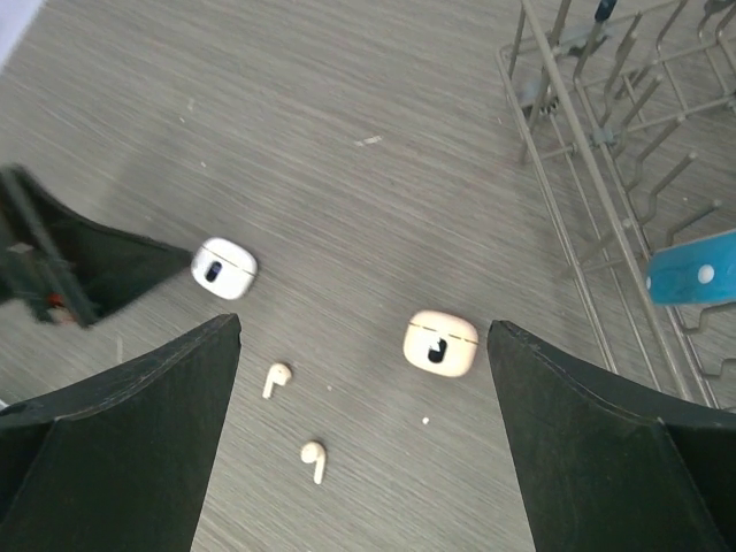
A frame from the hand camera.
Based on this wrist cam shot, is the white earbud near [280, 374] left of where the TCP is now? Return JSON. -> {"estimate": true}
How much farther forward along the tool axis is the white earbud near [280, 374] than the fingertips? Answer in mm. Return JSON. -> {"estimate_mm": 88}
